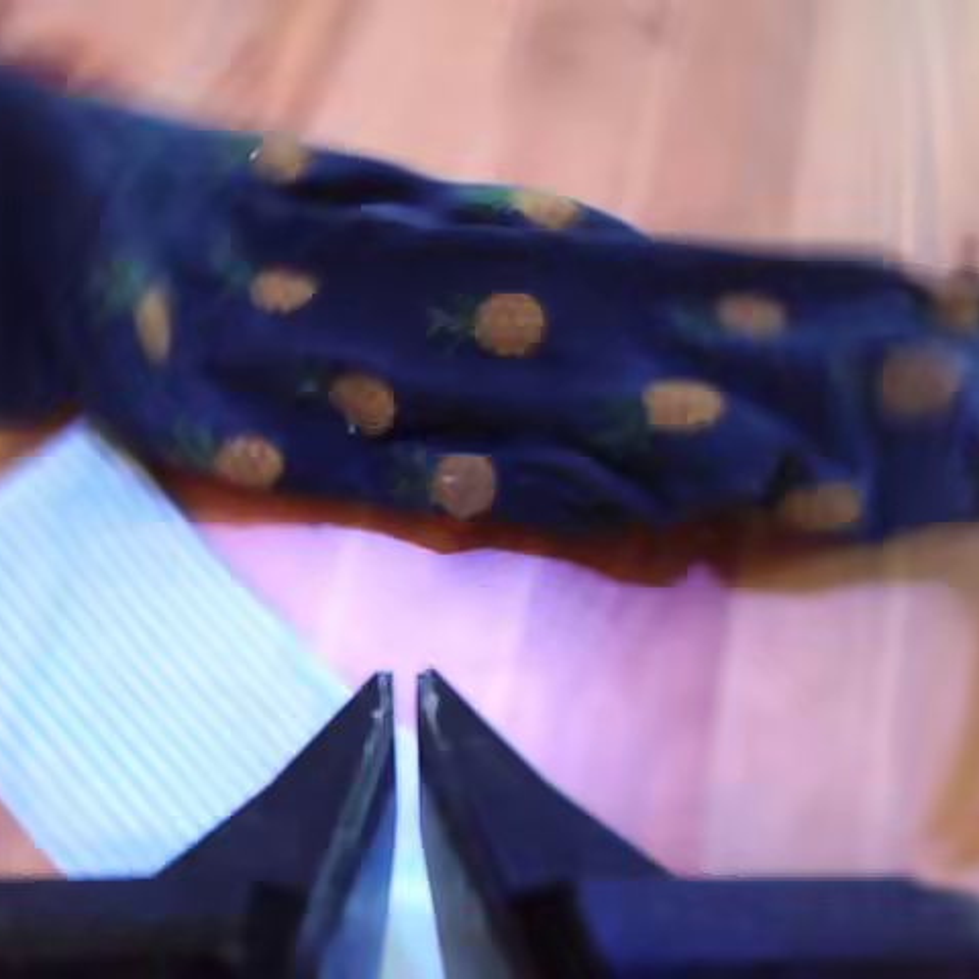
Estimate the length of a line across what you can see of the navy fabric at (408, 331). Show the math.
Actual size ≈ 8.3 cm
Edge pixels: (371, 500), (442, 181)
Size in the image = √((442 - 371)² + (500 - 181)²) = 327 px
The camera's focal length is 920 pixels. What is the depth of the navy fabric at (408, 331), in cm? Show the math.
Distance = focal length × actual size / size in the image = 920 × 8.3 / 327 = 23.4 cm
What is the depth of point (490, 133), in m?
0.269
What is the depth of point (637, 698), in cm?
21.0
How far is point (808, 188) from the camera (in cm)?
27.1
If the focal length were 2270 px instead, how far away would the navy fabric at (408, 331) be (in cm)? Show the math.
Distance = focal length × actual size / size in the image = 2270 × 8.3 / 327 = 57.6 cm
